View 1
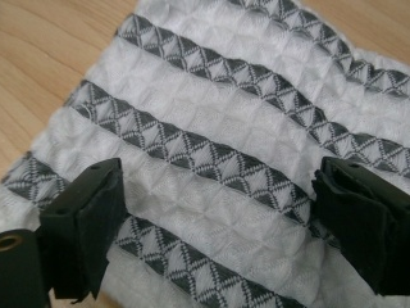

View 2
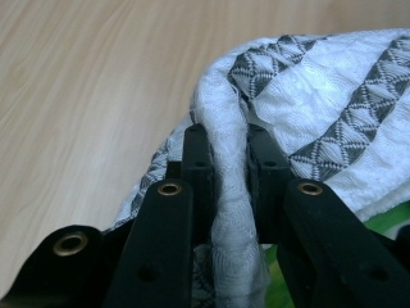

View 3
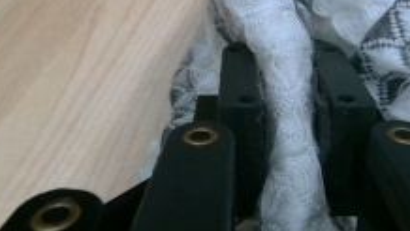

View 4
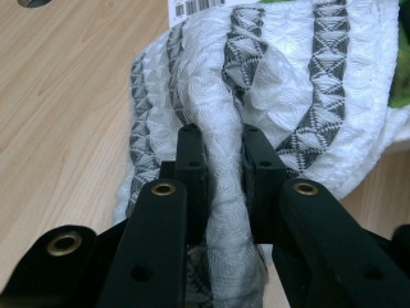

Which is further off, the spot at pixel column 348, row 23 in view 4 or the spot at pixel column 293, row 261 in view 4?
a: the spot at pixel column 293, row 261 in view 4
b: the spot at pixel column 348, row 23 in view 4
b
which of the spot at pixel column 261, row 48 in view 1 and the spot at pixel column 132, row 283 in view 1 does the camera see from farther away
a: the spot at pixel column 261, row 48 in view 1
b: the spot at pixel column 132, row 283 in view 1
a
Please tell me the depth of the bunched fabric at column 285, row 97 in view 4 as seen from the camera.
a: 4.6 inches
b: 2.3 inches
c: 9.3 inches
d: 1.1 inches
a
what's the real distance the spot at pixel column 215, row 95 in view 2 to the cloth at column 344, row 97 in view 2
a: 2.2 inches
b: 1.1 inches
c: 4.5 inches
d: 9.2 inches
a
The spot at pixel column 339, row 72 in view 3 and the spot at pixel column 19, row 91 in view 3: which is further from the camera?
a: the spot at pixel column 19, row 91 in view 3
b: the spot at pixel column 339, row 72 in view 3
a
